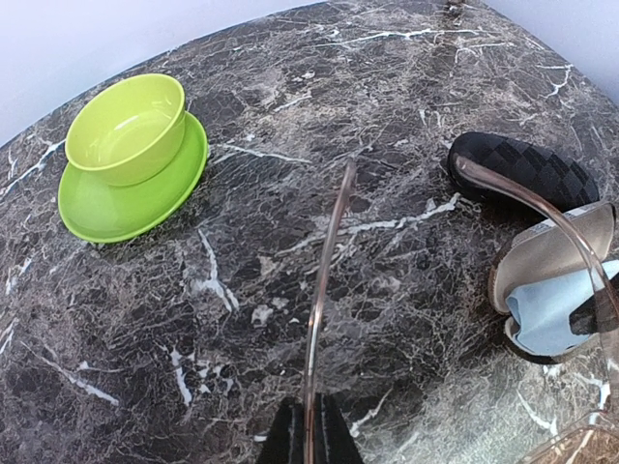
Q1. What's the camera depth reading for the spot at pixel (x=157, y=123)?
A1. about 28.5 centimeters

Q2. Where along the depth axis is the spot at pixel (x=529, y=430), counting from the camera?
A2. about 16.7 centimeters

Q3. Estimate the distance from the camera to the spot at pixel (x=272, y=148).
A3. about 28.4 centimeters

